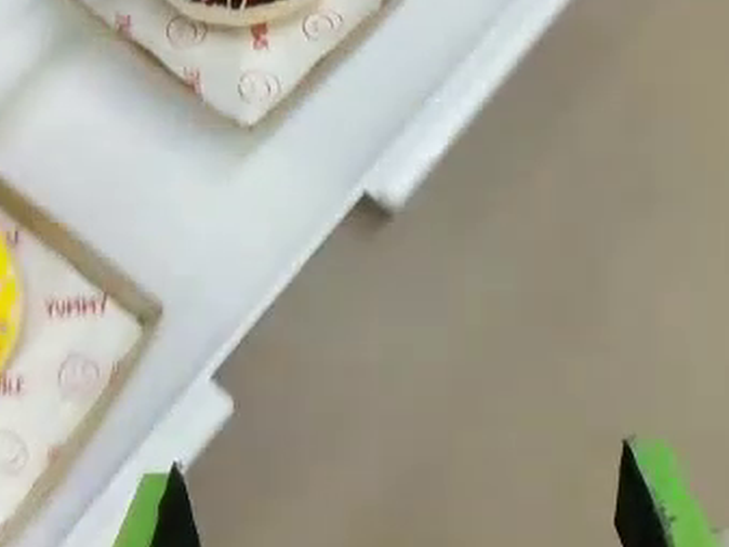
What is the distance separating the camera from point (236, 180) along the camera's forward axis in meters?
0.325

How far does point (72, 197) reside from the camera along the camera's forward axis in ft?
1.028

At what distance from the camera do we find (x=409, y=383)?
0.327m

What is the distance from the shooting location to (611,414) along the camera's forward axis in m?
0.339

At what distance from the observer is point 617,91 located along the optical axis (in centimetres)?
36.7

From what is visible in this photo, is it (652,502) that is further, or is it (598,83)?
(598,83)

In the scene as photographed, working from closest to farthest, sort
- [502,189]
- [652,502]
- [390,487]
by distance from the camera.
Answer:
[652,502]
[390,487]
[502,189]

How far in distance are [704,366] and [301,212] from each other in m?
0.203

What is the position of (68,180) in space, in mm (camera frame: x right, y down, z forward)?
(-125, -38, 314)

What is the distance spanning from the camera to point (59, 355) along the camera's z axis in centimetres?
29.9

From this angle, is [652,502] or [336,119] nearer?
[652,502]

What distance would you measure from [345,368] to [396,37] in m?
0.150

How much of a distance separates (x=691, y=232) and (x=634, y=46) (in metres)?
0.099

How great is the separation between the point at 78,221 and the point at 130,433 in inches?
3.55

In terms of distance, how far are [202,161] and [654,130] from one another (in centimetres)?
21.8

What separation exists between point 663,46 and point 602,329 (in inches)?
6.07

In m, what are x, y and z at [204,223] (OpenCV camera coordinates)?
(-0.066, -0.020, 0.320)

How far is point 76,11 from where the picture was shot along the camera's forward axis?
32.6 centimetres

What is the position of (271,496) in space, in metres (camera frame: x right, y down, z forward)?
(-0.038, 0.091, 0.311)

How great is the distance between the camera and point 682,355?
0.350 meters

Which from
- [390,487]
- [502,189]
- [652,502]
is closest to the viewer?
[652,502]

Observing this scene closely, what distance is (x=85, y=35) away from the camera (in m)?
0.325

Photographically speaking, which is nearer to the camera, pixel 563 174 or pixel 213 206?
pixel 213 206
